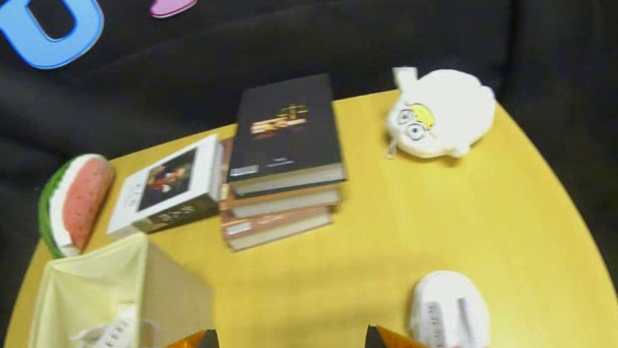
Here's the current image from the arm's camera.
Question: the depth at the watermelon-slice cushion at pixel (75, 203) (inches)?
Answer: 23.6 in

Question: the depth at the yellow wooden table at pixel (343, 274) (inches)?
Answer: 17.1 in

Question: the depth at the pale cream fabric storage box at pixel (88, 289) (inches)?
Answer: 15.6 in

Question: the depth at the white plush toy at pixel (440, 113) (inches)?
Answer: 19.4 in

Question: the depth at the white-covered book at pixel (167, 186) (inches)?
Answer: 22.7 in

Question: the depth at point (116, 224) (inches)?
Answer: 22.9 in

